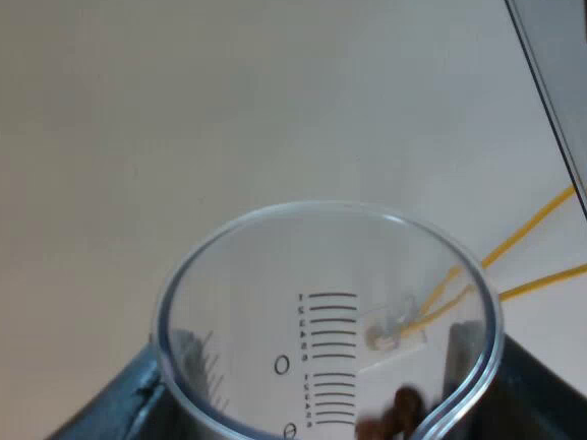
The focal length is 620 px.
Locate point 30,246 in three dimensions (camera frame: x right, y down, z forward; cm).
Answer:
(-30.2, 3.1, 72.2)

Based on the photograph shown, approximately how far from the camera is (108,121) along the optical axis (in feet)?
2.355

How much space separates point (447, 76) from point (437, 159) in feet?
0.344

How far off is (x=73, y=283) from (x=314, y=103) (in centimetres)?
36.0

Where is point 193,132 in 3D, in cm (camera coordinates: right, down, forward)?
(-11.8, -10.4, 74.1)

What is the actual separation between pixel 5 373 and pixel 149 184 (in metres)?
0.278

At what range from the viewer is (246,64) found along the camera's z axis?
0.740 metres

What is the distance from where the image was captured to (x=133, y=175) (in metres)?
0.734

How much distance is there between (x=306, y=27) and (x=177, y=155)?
0.217 m

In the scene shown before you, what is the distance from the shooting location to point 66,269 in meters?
0.734

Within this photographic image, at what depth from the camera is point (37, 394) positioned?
0.743 metres

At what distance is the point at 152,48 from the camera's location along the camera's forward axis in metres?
0.714

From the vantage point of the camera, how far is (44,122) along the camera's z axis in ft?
2.317

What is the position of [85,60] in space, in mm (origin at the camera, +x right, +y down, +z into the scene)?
(-231, -178, 704)

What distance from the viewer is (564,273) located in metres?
0.760

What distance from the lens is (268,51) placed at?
74.2cm

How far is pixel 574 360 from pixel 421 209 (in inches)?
10.38

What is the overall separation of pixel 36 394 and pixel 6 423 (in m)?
0.049
